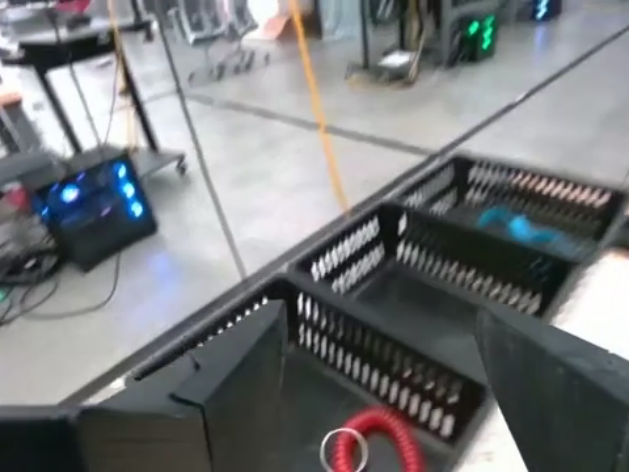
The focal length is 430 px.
<question>What's the camera's distance to pixel (416, 340)? Roughly is fine.</question>
<answer>Approx. 22 centimetres</answer>
<question>What's the camera's distance to pixel (409, 342)? Roughly is fine.</question>
<answer>Approx. 22 centimetres</answer>
<question>What's the camera's distance to pixel (210, 201)? Roughly is fine.</question>
<answer>Approx. 266 centimetres</answer>
<question>What's the camera's distance to pixel (126, 226)? Roughly is fine.</question>
<answer>Approx. 237 centimetres</answer>
<question>What's the camera's distance to pixel (423, 328)? Roughly is fine.</question>
<answer>Approx. 30 centimetres</answer>
